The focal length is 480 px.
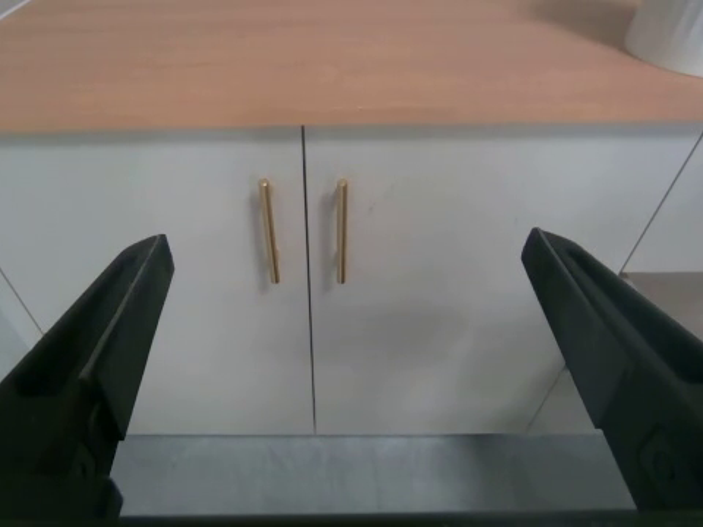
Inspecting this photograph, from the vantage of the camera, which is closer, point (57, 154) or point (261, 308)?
point (57, 154)

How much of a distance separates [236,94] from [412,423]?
0.693 metres

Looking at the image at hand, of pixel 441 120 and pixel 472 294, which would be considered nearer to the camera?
pixel 441 120

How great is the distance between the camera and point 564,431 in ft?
3.062

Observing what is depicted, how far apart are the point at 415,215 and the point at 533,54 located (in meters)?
0.210

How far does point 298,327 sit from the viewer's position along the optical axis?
670 mm

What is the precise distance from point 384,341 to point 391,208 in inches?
10.15

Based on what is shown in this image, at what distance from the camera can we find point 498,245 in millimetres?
554

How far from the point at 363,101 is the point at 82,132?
0.857ft

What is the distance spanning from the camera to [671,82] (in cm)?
47.8

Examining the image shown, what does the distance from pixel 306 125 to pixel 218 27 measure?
8.62 inches

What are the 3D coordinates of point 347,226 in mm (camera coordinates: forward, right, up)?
(533, -6, 41)

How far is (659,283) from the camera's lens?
648 mm

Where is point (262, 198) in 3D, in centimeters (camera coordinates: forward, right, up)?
(49.0, -9.3, 6.7)

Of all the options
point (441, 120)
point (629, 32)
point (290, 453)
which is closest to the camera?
point (441, 120)

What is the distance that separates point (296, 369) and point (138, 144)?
44.2cm

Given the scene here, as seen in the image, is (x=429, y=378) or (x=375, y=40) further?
(x=429, y=378)

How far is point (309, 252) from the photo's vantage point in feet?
1.828

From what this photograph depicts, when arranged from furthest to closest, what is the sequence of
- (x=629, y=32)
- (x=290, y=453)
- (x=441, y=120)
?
(x=290, y=453) > (x=629, y=32) > (x=441, y=120)

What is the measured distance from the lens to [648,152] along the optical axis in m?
0.477

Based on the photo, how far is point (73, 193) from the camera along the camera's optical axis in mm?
478

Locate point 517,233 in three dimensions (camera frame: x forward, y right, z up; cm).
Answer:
(54.3, 18.2, 3.3)

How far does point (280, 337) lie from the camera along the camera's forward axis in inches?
27.04
